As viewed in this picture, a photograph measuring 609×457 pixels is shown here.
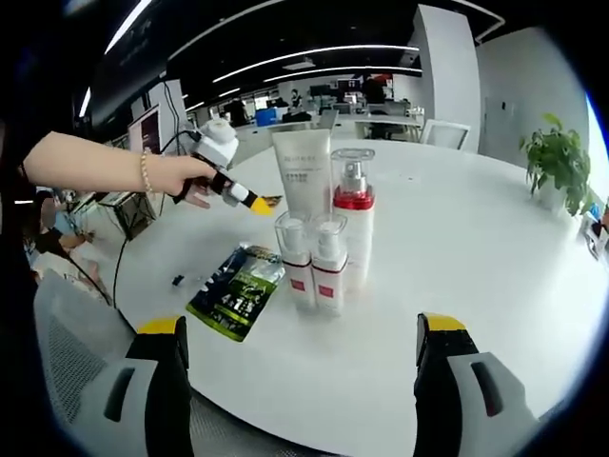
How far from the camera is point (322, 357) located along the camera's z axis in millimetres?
176

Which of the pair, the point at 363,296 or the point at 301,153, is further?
the point at 363,296

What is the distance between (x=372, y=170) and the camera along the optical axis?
583mm

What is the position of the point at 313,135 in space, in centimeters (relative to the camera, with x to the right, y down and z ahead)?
(1.1, -8.6, 17.1)

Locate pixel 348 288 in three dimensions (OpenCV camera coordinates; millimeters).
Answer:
(58, 74, 237)

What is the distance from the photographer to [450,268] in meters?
0.233

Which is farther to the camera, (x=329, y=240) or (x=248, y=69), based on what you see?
(x=248, y=69)

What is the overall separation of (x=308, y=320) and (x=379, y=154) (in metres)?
0.721

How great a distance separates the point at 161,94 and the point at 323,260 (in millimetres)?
4878

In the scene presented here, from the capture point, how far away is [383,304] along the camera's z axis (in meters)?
0.217

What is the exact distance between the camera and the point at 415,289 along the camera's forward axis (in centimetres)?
22.2

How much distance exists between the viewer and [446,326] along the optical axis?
74mm

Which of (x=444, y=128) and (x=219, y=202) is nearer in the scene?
(x=219, y=202)

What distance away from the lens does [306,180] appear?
194 millimetres

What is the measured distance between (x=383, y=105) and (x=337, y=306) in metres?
3.821

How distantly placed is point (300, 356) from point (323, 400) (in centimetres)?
5.6

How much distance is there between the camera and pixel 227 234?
390mm
